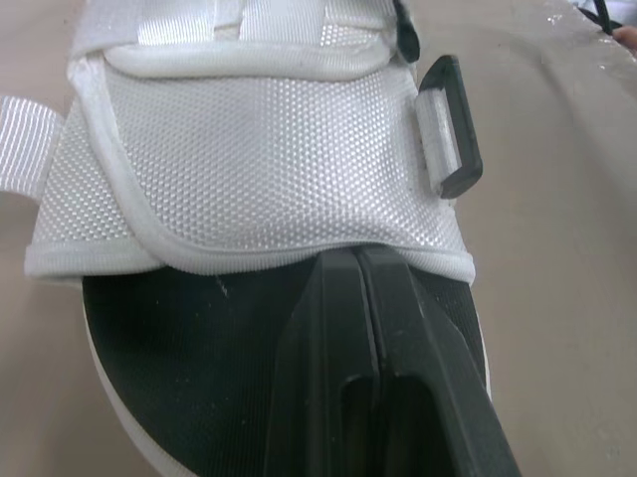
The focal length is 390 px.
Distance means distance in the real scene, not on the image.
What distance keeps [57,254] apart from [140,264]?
0.074 feet

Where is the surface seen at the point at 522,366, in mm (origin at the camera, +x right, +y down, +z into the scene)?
(58, 37, 111)

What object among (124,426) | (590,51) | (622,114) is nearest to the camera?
(124,426)

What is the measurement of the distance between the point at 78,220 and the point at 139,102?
3.6 centimetres

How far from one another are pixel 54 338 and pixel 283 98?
0.293 feet

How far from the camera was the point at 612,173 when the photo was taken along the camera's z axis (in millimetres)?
174

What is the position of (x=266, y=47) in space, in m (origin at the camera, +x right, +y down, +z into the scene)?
(-0.014, -0.051, 0.103)

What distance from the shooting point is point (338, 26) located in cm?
11.0

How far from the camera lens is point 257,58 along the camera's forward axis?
0.102m

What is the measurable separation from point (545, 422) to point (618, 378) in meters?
0.029

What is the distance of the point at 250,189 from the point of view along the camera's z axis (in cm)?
9.0

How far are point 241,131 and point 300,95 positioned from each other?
18 millimetres

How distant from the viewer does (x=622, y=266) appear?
13.8 centimetres

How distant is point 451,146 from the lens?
0.100 m

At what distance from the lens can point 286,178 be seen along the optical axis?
90 millimetres

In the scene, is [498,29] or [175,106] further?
[498,29]

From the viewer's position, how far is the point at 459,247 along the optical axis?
4.21 inches

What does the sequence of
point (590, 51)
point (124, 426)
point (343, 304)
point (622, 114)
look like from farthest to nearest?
point (590, 51)
point (622, 114)
point (124, 426)
point (343, 304)

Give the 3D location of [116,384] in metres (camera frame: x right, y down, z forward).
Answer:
(-0.048, 0.034, 0.091)

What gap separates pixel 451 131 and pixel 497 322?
0.060 m

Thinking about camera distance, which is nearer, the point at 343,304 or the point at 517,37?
the point at 343,304

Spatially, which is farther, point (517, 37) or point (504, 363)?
point (517, 37)

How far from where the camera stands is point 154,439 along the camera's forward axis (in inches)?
3.37
